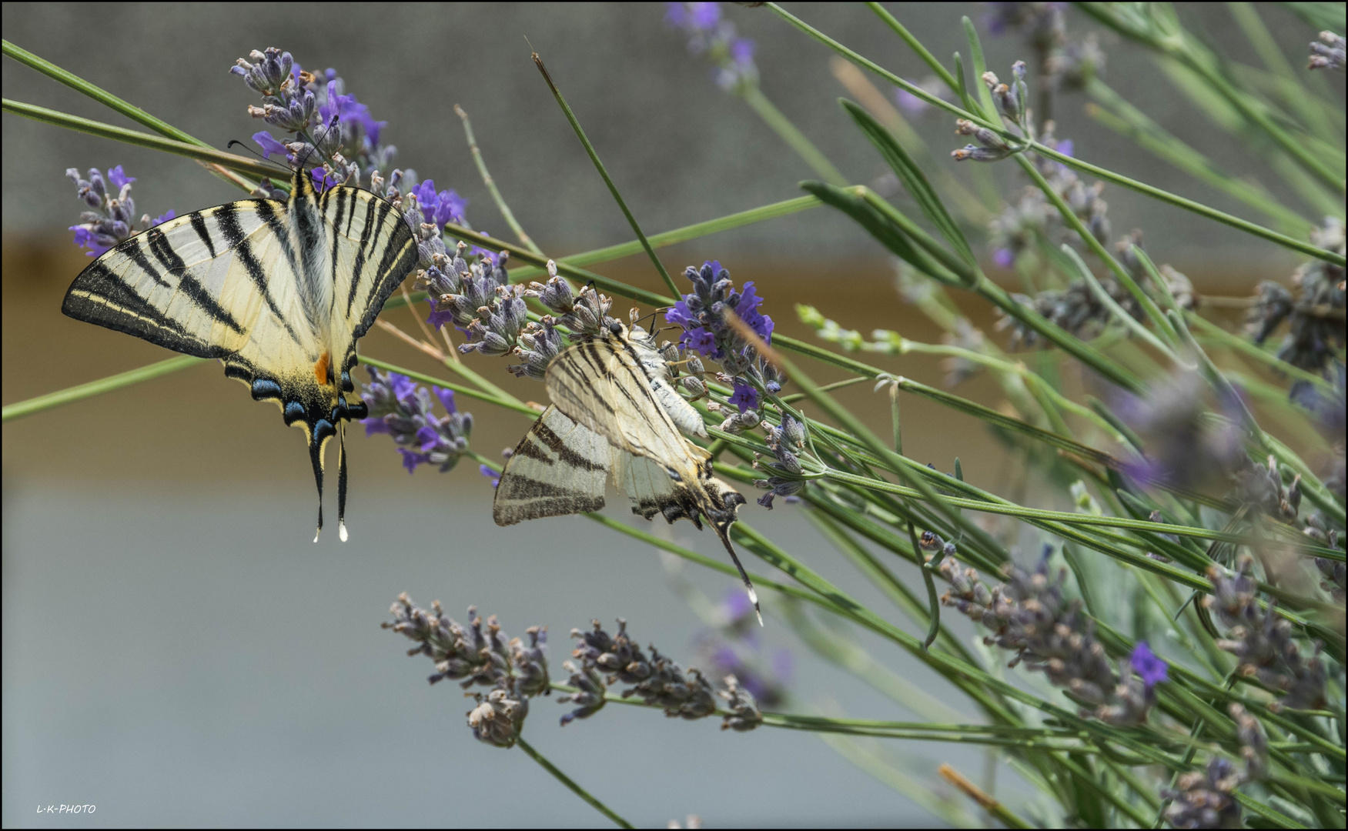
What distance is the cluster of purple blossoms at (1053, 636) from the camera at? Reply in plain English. I'd say 6.9 inches.
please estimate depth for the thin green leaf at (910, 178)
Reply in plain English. Somewhere near 7.6 inches.
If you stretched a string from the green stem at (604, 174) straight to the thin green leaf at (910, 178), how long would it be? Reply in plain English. I get 2.3 inches.
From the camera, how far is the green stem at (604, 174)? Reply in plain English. I'd estimate 7.7 inches.
